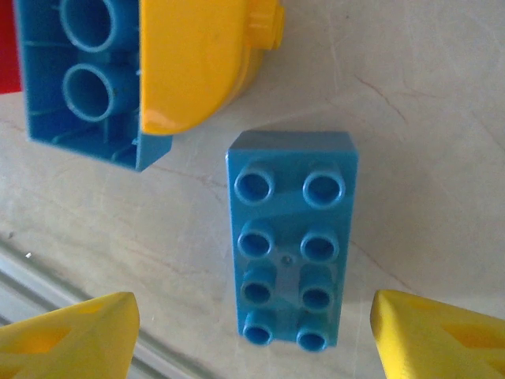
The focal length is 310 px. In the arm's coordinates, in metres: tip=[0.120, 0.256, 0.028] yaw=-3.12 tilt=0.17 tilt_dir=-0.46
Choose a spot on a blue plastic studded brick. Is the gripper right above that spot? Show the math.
Blue plastic studded brick: at (292, 179)
Spot straight below the gripper: (253, 307)
Gap right in the picture: about 0.011 m
Gap up in the picture: about 0.042 m
Picture right, in the arm's axes = (cos(yaw), sin(yaw)) = (cos(-3.12), sin(-3.12)) = (-1.000, -0.022)
Picture up, in the arm's axes = (-sin(yaw), cos(yaw)) = (0.022, -1.000)
Move = gap right * picture right + gap up * picture up = 0.011 * (-1.000, -0.022) + 0.042 * (0.022, -1.000) = (-0.010, -0.042) m
Target = tip + move = (0.120, 0.256) + (-0.010, -0.042) = (0.110, 0.214) m
Distance to move = sqrt((-0.010)^2 + (-0.042)^2) = 0.043 m
Lined up (within 0.02 m)? 0.043 >= 0.02, so no
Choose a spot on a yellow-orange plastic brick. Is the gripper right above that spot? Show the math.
Yellow-orange plastic brick: at (202, 47)
Spot straight below the gripper: (253, 307)
Gap right in the picture: about -0.005 m
Gap up in the picture: about 0.070 m
Picture right, in the arm's axes = (cos(yaw), sin(yaw)) = (cos(-3.12), sin(-3.12)) = (-1.000, -0.022)
Picture up, in the arm's axes = (-sin(yaw), cos(yaw)) = (0.022, -1.000)
Move = gap right * picture right + gap up * picture up = -0.005 * (-1.000, -0.022) + 0.070 * (0.022, -1.000) = (0.007, -0.070) m
Target = tip + move = (0.120, 0.256) + (0.007, -0.070) = (0.127, 0.186) m
Distance to move = sqrt(0.007^2 + (-0.070)^2) = 0.070 m
Lined up (within 0.02 m)? 0.070 >= 0.02, so no
